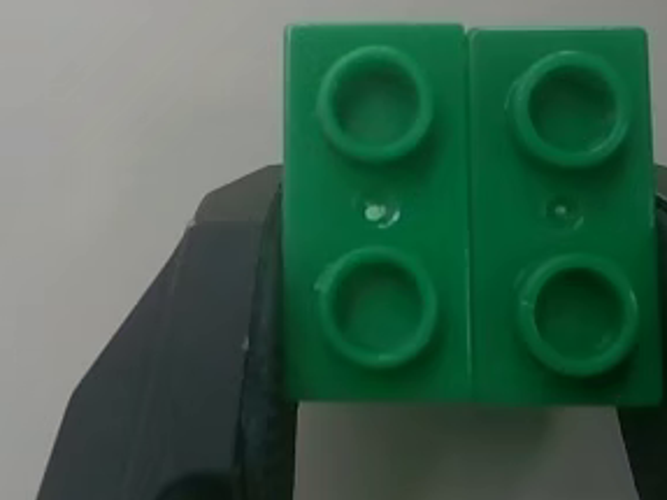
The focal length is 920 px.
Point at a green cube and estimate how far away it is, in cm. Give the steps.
Position in the image: (375, 217)
Edges: (373, 25), (377, 397)
Span in pixels = √((377 − 373)² + (397 − 25)²) = 372 px
Actual span ≈ 3.3 cm
Distance from the camera = focal length × actual span / span in pixels = 920 × 3.3 / 372 = 8.2 cm
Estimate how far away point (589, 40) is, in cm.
8.2
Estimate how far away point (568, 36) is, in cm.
8.1
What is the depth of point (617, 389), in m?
0.076
